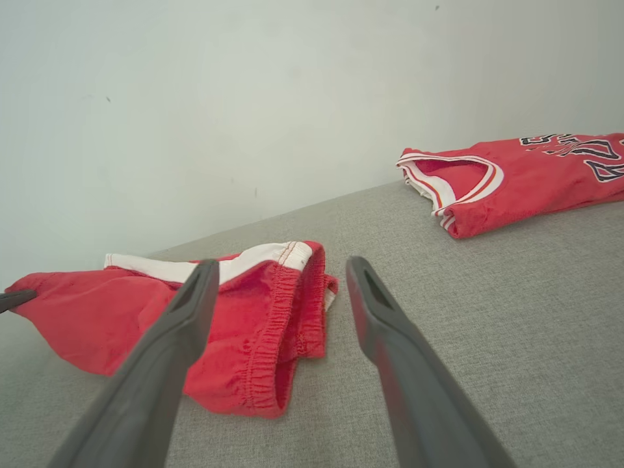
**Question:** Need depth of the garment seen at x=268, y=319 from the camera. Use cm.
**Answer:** That's 21.2 cm.

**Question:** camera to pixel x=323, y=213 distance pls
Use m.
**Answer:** It's 0.432 m away.

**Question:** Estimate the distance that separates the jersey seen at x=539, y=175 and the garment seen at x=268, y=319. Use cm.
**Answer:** Estimated: 27.9 cm.

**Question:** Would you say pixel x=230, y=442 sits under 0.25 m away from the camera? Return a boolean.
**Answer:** true

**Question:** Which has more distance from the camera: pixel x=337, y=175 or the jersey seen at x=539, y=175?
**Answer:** Pixel x=337, y=175, I'd say.

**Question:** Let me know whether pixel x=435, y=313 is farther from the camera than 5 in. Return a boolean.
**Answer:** true

